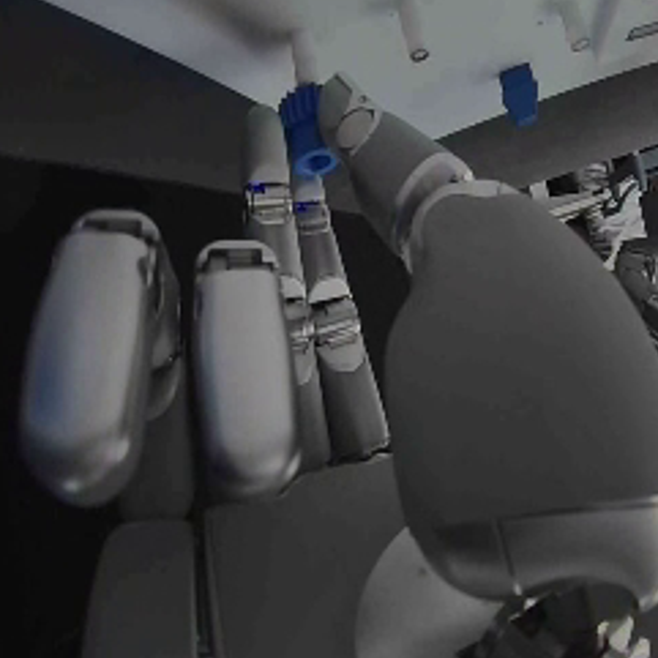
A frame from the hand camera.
Q: Taking depth into account, what's the distance between point (107,110) and point (539,45)?
A: 8.1 inches.
Q: Taking depth into account, what's the distance between point (105,126) and point (137,12)?
A: 3.1 inches.
Q: Taking depth into account, what's the distance between point (307,15) and point (446,58)?
A: 3.0 inches.
